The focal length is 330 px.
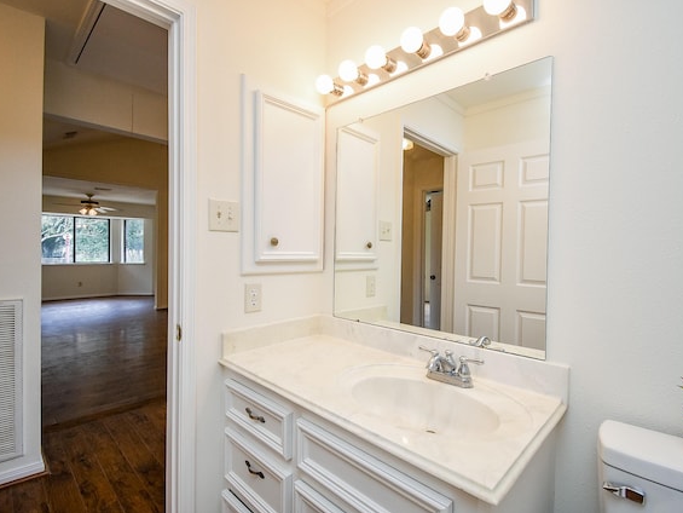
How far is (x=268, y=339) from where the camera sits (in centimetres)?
141

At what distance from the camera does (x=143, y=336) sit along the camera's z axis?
14.6 feet

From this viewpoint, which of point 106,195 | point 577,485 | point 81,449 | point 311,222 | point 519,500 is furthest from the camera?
point 106,195

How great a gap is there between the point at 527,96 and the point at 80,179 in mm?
5659

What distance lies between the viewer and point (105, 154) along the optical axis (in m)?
4.94

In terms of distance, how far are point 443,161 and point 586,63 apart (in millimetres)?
492

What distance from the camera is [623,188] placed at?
34.9 inches

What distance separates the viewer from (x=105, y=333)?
455 cm

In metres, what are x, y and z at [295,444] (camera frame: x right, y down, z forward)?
(-0.13, 0.54, 0.95)

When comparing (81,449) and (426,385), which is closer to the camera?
(426,385)

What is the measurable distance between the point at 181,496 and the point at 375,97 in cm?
176

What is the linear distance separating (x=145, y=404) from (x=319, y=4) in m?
2.92

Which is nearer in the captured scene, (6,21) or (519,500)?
(519,500)

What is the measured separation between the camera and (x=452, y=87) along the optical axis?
1.22 metres

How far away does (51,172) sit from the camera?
4403 millimetres

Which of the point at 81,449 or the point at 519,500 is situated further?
the point at 81,449

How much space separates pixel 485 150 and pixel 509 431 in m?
0.88

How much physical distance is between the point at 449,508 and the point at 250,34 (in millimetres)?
1674

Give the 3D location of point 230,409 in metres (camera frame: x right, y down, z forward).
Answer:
(-0.42, 0.57, 1.23)

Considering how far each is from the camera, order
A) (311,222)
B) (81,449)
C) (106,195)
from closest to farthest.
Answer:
1. (311,222)
2. (81,449)
3. (106,195)

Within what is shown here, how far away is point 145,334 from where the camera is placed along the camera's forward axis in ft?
15.1

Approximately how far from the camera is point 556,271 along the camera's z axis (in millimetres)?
996

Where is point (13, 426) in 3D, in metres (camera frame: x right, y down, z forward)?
(-1.74, 0.90, 1.71)
